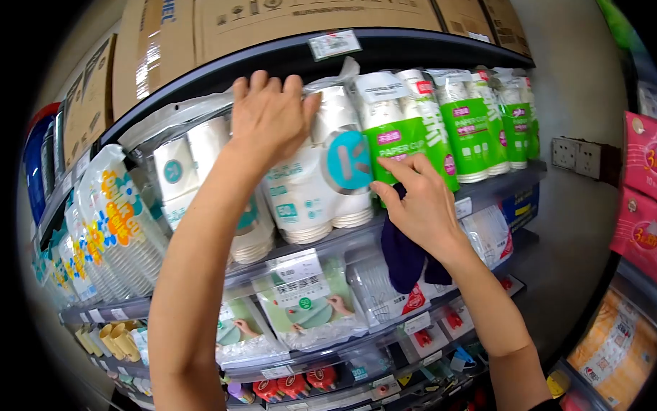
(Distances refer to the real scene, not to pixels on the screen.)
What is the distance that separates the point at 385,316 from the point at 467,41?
1.774ft

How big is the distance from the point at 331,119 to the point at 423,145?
0.134 m

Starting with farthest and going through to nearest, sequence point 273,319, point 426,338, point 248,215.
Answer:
point 426,338 → point 273,319 → point 248,215

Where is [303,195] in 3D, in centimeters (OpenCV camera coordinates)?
(-3.2, -1.3, 27.4)

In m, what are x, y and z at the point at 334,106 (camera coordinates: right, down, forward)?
(0.006, -0.125, 0.259)

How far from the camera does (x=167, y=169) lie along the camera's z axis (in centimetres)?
22.3

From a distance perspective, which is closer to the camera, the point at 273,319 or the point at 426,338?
the point at 273,319

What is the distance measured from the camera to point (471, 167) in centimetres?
32.7

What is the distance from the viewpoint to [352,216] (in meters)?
0.307

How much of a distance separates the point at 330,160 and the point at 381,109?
0.104 meters

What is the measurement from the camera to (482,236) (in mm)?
416

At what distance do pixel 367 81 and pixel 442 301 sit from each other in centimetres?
44.1

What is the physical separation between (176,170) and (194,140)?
0.147ft

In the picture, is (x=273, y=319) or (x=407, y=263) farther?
(x=273, y=319)

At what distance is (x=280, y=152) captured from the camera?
215mm

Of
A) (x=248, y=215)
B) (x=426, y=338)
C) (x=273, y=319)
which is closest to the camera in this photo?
(x=248, y=215)

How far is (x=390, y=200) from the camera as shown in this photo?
0.245 meters

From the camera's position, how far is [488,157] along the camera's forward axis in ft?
1.034

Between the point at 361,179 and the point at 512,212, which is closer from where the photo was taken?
the point at 361,179

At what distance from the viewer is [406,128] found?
272mm

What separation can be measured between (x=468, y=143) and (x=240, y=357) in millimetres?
599

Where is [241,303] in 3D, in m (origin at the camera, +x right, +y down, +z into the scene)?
(-0.161, 0.172, 0.347)

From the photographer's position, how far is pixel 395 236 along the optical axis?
0.854 feet
